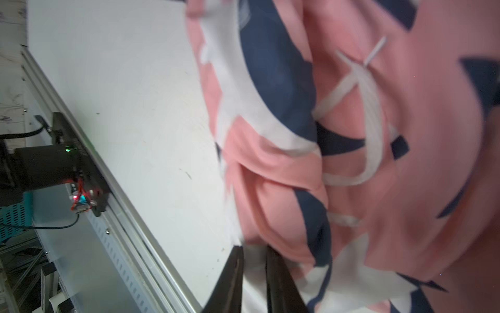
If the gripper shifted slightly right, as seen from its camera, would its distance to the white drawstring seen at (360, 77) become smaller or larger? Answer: Smaller
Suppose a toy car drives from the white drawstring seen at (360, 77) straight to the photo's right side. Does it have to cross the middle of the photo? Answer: No
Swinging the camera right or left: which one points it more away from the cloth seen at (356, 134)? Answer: Left
